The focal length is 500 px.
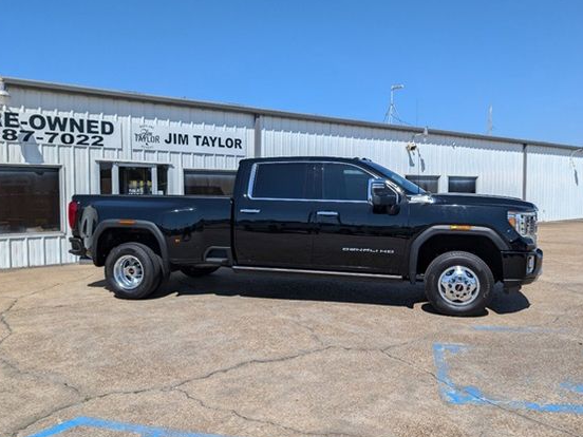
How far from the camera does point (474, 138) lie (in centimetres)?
2086

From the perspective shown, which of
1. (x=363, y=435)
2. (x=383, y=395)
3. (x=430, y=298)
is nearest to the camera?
(x=363, y=435)

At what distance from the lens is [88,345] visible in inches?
200

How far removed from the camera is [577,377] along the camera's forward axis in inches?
171

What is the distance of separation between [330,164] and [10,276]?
21.7 ft

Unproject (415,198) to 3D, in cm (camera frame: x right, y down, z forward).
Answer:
(159, -25, 647)

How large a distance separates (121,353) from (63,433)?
5.16 feet

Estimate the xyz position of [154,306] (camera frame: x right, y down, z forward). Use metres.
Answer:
(-1.85, 1.19, 6.80)

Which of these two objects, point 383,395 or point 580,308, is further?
point 580,308

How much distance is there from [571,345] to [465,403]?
83.9 inches

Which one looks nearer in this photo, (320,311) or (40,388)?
(40,388)

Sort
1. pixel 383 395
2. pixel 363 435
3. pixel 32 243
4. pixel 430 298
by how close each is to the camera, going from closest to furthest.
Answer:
pixel 363 435 → pixel 383 395 → pixel 430 298 → pixel 32 243

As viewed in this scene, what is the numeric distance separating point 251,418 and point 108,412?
1039 mm

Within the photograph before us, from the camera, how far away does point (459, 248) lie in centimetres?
657

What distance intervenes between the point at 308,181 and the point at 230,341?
2.62 meters

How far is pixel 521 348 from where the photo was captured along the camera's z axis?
200 inches

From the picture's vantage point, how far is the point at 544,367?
4.54m

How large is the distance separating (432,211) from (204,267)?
12.2 ft

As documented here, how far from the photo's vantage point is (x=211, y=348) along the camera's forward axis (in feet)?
16.4

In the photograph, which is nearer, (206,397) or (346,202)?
(206,397)

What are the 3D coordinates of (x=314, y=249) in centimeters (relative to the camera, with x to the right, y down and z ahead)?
(30, 41, 669)

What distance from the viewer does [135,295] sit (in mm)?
7207

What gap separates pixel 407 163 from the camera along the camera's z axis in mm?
18314
